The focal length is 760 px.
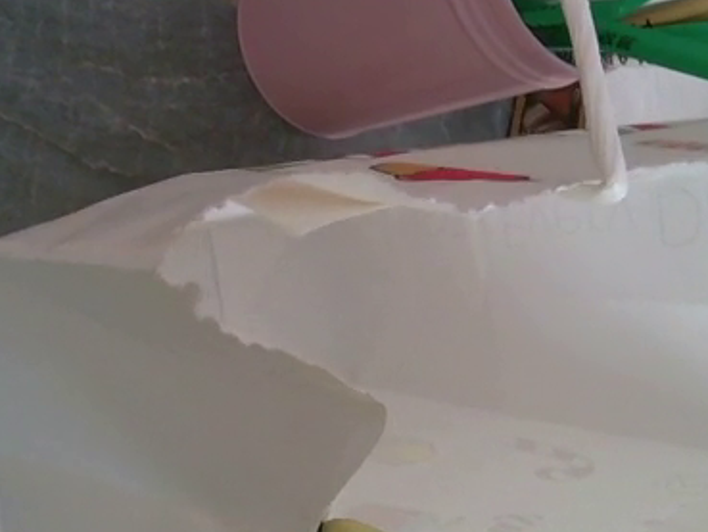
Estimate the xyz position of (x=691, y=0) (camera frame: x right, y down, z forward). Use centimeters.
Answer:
(11.9, -9.4, 27.3)

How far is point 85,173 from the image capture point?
0.323 metres

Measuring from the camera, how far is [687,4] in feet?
0.900

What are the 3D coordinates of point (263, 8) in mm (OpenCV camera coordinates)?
(-42, -120, 354)

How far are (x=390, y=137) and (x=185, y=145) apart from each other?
0.128 meters

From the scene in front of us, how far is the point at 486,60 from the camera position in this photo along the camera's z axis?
28.4cm

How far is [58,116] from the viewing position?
316mm

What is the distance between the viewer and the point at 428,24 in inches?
11.15

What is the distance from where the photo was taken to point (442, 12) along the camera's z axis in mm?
275

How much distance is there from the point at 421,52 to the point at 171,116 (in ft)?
0.403

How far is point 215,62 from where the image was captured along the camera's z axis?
363 millimetres

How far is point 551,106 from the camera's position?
0.467 meters

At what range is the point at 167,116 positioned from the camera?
1.138 ft

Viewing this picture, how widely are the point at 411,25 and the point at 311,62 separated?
6.6 cm

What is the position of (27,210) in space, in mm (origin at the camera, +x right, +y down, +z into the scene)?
(-136, -23, 308)

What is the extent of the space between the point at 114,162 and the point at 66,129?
0.96 inches
